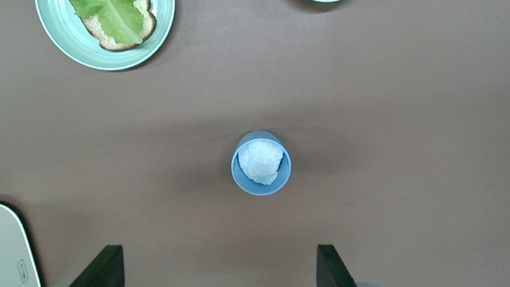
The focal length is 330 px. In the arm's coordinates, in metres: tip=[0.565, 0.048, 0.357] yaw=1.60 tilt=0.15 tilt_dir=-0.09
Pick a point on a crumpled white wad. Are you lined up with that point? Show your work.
Crumpled white wad: pixel (260, 162)
Going straight down, the gripper lands at: (239, 112)
Offset right in the picture ≈ 0.029 m
Offset up in the picture ≈ -0.057 m
Picture right, in the arm's axes = (cos(yaw), sin(yaw)) = (cos(1.60), sin(1.60)) = (-0.029, 1.000)
Picture up, in the arm's axes = (-sin(yaw), cos(yaw)) = (-1.000, -0.029)
Move = offset right × picture right + offset up × picture up = 0.029 × (-0.029, 1.000) + (-0.057) × (-1.000, -0.029) = (0.056, 0.031) m
New position = tip + move = (0.565, 0.048) + (0.056, 0.031) = (0.621, 0.079) m
Length of the move = √(0.056² + 0.031²) = 0.064 m
Lined up (within 0.02 m)? 0.064 ≥ 0.02, so no
